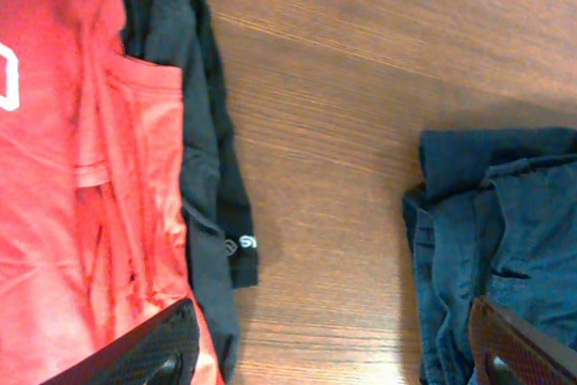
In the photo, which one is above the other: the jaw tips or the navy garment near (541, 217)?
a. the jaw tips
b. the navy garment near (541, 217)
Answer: b
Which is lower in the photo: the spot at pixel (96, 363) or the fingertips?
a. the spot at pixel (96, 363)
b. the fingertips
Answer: a
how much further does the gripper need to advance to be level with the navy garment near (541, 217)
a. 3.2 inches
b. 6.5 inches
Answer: b
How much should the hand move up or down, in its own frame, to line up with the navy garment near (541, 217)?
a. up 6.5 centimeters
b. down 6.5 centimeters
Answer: b
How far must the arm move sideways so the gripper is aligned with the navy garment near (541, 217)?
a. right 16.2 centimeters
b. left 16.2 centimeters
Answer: a
